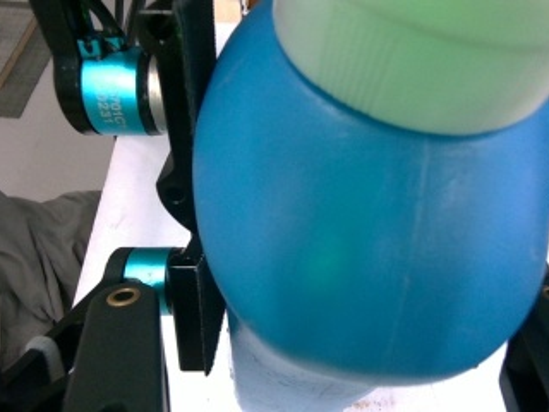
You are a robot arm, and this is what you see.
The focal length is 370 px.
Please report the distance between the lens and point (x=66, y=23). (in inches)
Looks like 2.5 in.

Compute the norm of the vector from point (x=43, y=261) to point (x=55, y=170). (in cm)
I get 93.2 cm.

